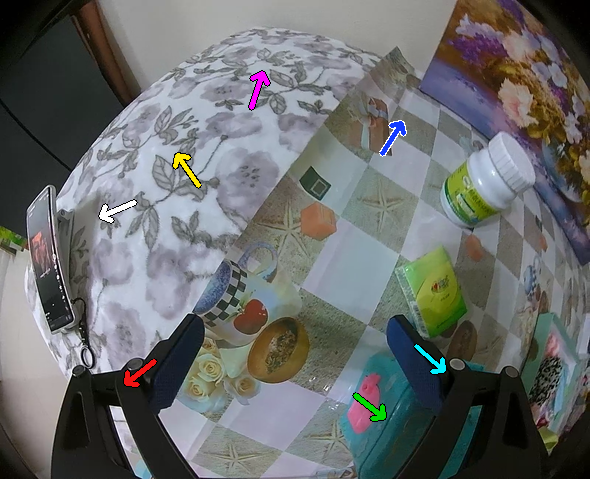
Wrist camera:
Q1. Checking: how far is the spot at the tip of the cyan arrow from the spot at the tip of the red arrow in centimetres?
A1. approx. 11.2 centimeters

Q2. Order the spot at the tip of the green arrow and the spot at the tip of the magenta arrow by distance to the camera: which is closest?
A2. the spot at the tip of the green arrow

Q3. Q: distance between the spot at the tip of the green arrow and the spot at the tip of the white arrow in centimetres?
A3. approx. 31.6 centimeters

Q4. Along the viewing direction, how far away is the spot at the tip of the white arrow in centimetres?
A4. approx. 19.0 centimeters

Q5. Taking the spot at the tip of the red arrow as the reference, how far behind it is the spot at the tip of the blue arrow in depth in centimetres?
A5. approx. 17.3 centimeters

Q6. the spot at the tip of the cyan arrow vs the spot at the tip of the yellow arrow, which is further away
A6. the spot at the tip of the yellow arrow

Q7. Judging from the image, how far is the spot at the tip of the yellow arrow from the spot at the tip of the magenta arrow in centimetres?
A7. approx. 17.5 centimeters

